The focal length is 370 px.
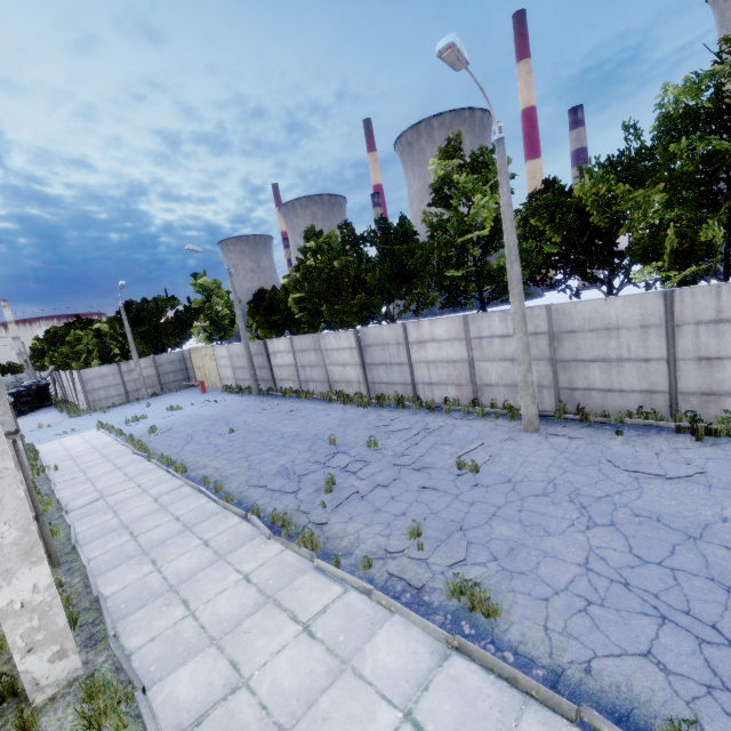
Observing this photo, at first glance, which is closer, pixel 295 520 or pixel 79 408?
pixel 295 520

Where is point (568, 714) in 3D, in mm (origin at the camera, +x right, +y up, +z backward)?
(2142, -3686, -3861)

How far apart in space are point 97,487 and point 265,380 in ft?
44.3

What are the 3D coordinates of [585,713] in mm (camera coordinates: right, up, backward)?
(2301, -3639, -3824)

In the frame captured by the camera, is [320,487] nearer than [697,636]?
No

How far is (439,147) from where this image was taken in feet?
55.6

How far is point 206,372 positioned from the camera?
33.7 meters

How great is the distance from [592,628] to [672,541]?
2.47 meters

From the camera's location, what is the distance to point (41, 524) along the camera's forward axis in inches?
328

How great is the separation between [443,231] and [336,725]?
59.3 feet

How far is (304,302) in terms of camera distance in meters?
24.8

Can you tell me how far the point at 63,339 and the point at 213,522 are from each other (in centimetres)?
5395

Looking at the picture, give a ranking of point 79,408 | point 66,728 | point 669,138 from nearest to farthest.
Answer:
point 66,728, point 669,138, point 79,408

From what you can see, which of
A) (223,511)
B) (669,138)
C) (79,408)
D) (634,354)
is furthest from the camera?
(79,408)

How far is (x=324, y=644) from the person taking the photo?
529 centimetres

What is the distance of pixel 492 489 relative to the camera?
8547 mm

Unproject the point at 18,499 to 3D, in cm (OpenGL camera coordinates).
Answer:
(-479, -186, -505)

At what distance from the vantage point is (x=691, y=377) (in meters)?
9.77

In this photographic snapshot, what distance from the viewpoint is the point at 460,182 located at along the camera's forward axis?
1638 cm

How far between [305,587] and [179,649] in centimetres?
203

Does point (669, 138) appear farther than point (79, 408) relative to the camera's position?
No

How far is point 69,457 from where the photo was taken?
712 inches

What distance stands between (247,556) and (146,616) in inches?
74.1
